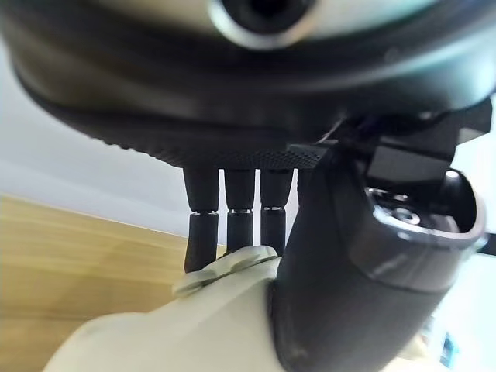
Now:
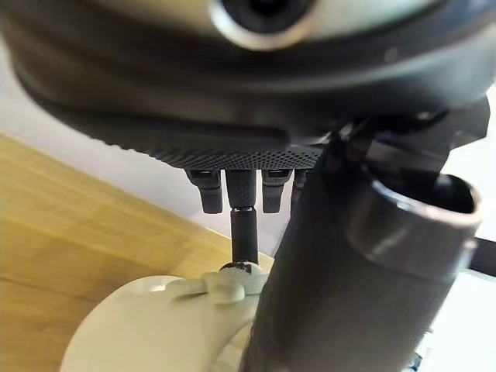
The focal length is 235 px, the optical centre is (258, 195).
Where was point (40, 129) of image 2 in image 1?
[129, 198]
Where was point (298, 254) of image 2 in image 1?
on the gripper
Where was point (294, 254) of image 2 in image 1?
on the gripper
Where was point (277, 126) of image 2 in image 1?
on the gripper
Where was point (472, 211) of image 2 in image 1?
on the gripper
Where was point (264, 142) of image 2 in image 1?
on the gripper
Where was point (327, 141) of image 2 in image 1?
on the gripper
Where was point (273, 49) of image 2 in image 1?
on the gripper
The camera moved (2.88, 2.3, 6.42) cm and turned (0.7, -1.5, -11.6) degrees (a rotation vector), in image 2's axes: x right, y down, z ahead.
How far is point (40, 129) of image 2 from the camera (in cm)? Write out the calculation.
Match in image 1: (129, 198)
Lens distortion: small
Corrected for the turn = (129, 198) rotated by (-0.7, 1.5, 11.6) degrees = (139, 176)
Shift in x = 139 - 40 = 99 px
Pixels from centre = 139 - 258 = -119 px
Depth = (focal length × move right - pixels from centre × move ahead) / shift = (235 × 2.88 - (-119) × 6.42) / 99 = (676.8 - (-763.98)) / 99 = 1440.78 / 99 = 14.6 cm
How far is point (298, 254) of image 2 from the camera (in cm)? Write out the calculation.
Match in image 1: it moves with the camera, so can't triangulate
Estimated depth ≈ 6.7 cm
